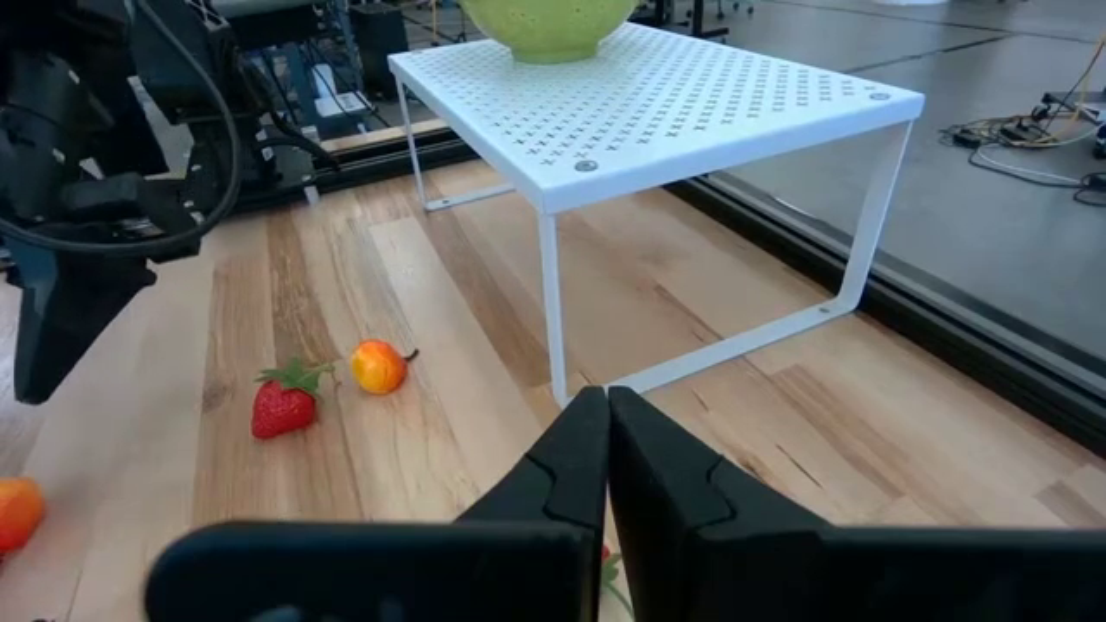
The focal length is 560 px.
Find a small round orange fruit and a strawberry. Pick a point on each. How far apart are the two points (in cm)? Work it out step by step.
Small round orange fruit: at (377, 363), depth ≈ 32.5 cm
Strawberry: at (286, 398), depth ≈ 30.3 cm
Difference across the image ≈ 4.6 cm
Depth difference = 32.5 - 30.3 = 2.2 cm
Straight-line distance = √(difference across the image² + depth difference²) = √(4.6² + 2.2²) = 5.1 cm
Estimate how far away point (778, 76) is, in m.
0.33
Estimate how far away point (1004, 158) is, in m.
2.71
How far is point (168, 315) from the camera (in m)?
0.42
